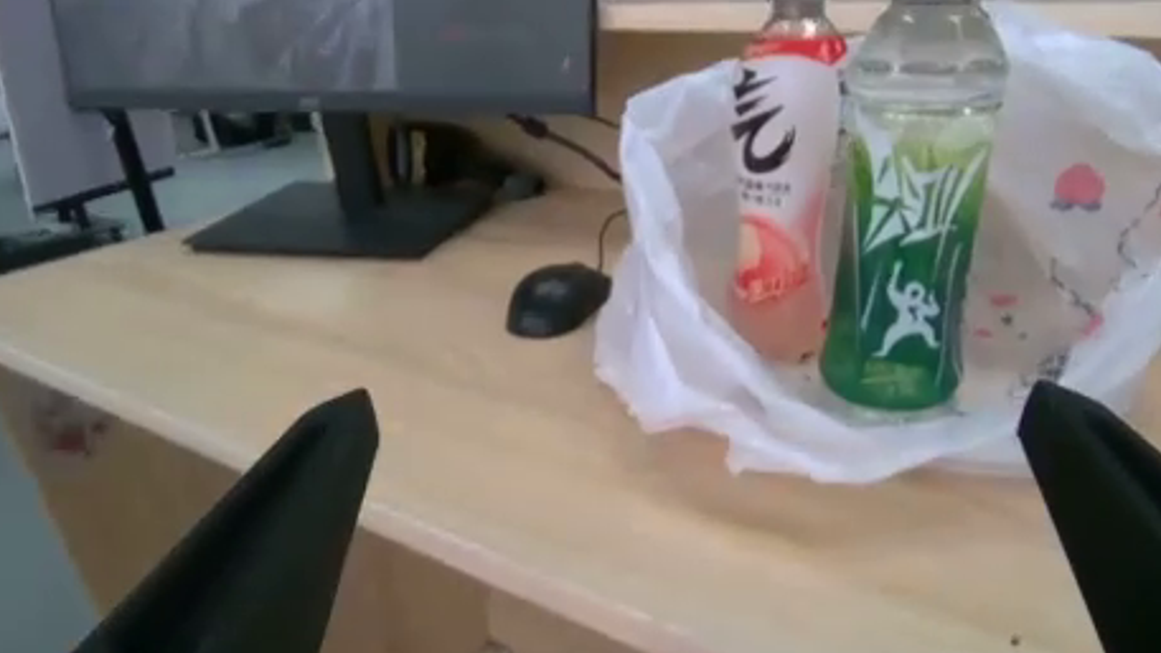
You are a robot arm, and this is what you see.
- The green label at x=915, y=189 — how wide is it in reality in centimeters? Answer in a sentence.
- The physical width of the green label at x=915, y=189 comes out to 5.6 cm.
- ok so the white shopping bag and the bottle at x=928, y=69, which one is further away from the camera in this shot
Answer in a sentence.
- Given the white shopping bag and the bottle at x=928, y=69, the farther one from the lens is the white shopping bag.
- What is the depth value of the green label at x=915, y=189 in centimeters? Answer in a sentence.
- The green label at x=915, y=189 has a depth from the camera of 34.5 cm.
- What does the green label at x=915, y=189 measure lengthwise in centimeters? Answer in a sentence.
- The object referred to as the green label at x=915, y=189 is roughly 13.0 cm long.
